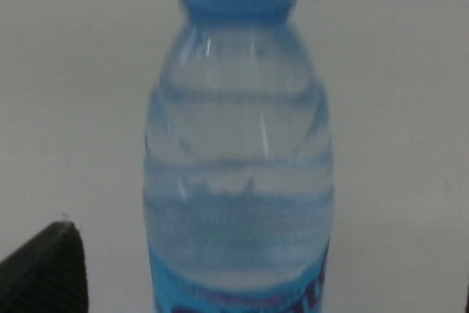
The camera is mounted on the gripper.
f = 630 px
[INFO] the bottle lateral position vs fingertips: Left: 15 millimetres.
